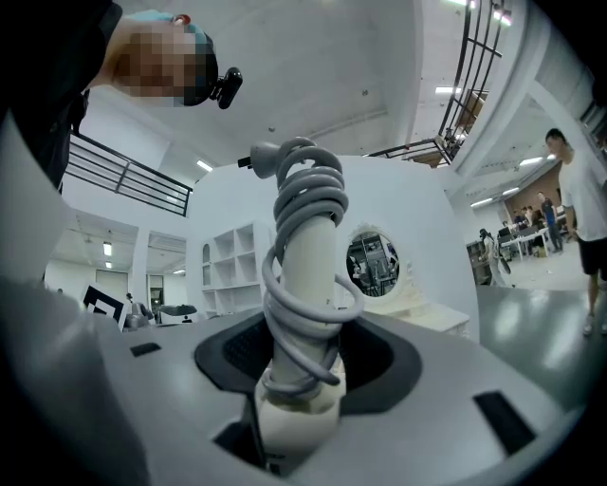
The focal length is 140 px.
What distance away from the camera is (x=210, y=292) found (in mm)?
1530

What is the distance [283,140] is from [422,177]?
4.85 meters

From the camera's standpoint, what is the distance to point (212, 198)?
2.32 m

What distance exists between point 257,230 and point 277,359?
1466 mm

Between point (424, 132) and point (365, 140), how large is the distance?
86.19 inches

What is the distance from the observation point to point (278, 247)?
10.4cm

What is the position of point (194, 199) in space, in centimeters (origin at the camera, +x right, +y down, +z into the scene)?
(-261.4, -90.8, 269.9)

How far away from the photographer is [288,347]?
2.96 inches

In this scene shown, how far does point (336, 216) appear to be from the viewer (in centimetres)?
10.6

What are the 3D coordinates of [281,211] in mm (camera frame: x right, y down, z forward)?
(-20, -21, 103)

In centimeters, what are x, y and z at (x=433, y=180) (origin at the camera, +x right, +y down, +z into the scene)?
(123.6, -57.8, 107.8)

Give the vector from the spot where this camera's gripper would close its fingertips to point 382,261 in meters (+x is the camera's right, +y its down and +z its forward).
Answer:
(0.642, 0.138, 1.029)

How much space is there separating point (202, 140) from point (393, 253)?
5.86 m

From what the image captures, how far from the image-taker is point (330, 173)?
102 millimetres

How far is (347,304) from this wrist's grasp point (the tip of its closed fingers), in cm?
118.3

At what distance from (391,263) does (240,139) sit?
544.9cm

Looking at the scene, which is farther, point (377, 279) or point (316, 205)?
point (377, 279)

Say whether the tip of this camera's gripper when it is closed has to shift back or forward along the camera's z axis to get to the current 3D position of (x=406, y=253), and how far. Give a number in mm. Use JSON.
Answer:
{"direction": "forward", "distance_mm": 941}

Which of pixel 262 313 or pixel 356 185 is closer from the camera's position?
pixel 262 313

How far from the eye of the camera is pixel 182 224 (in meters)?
2.47

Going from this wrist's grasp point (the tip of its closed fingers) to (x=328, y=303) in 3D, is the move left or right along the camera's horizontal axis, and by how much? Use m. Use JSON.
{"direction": "right", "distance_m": 0.020}

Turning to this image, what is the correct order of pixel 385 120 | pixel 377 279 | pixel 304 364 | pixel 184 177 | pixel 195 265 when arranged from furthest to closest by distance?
pixel 184 177
pixel 385 120
pixel 195 265
pixel 377 279
pixel 304 364

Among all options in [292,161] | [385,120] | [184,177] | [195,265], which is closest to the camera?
[292,161]

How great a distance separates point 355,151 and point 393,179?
5046mm

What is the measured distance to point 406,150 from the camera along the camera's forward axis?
9.082 feet

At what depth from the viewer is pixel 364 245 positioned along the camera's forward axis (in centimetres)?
121.9

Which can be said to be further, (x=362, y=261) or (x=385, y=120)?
(x=385, y=120)
